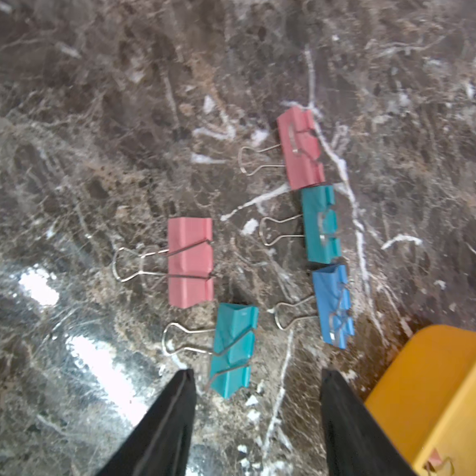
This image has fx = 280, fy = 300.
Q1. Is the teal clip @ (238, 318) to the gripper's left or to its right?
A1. Left.

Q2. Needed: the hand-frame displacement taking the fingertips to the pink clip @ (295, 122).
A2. 26 mm right, then 63 mm up, then 132 mm forward.

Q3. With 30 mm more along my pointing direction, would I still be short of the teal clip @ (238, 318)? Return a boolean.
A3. True

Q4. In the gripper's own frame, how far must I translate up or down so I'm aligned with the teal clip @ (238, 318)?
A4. 38 mm down.

